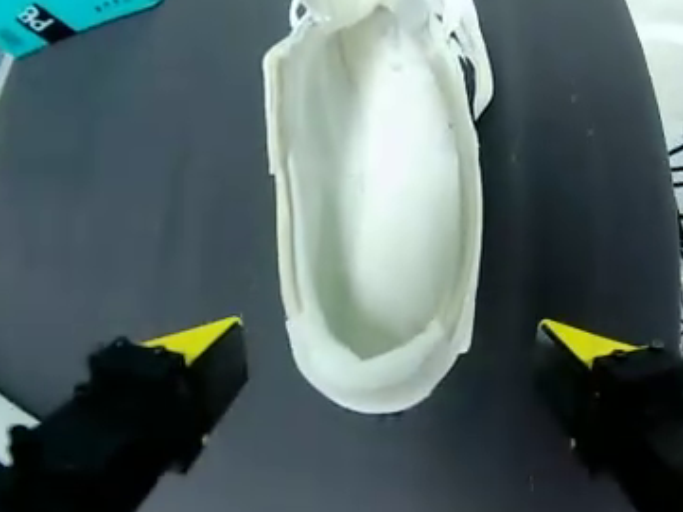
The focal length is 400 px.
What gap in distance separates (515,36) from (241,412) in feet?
1.013

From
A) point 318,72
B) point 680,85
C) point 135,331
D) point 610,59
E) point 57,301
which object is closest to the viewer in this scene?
point 318,72

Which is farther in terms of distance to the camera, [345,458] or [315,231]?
[345,458]

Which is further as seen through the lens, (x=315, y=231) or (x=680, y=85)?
(x=680, y=85)

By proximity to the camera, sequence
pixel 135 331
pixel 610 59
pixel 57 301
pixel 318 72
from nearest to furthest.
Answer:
pixel 318 72
pixel 610 59
pixel 135 331
pixel 57 301

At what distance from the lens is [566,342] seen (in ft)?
0.281

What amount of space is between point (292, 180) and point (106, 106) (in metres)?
0.267

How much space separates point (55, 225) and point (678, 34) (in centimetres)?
160.2

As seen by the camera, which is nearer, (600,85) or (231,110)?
(600,85)

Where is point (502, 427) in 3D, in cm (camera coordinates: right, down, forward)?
(8.9, 10.5, 20.5)

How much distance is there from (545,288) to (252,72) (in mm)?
242

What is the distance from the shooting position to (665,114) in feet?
2.639

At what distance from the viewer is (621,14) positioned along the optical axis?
20.3cm

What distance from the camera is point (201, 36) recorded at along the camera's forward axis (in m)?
0.275

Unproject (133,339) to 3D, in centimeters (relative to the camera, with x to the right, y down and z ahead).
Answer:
(-15.3, 6.6, 26.2)

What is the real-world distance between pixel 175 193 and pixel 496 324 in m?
0.226

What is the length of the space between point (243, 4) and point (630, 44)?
0.308 metres

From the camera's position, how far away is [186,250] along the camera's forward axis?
257 mm

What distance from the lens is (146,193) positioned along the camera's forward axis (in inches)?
10.59

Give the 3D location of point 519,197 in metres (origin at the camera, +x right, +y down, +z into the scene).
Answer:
(0.103, -0.032, 0.213)

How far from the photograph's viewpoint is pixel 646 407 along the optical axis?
0.180ft

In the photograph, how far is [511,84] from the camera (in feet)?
0.716

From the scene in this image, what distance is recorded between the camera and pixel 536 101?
8.43 inches
